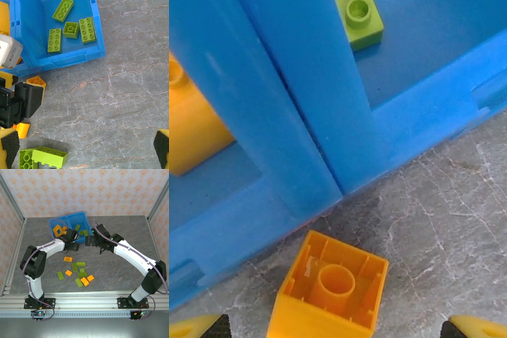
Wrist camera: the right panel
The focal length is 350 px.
- how far till the fingertips are even with the upside-down orange lego at [328, 299]
Tell me briefly.
- Roughly 2 centimetres.
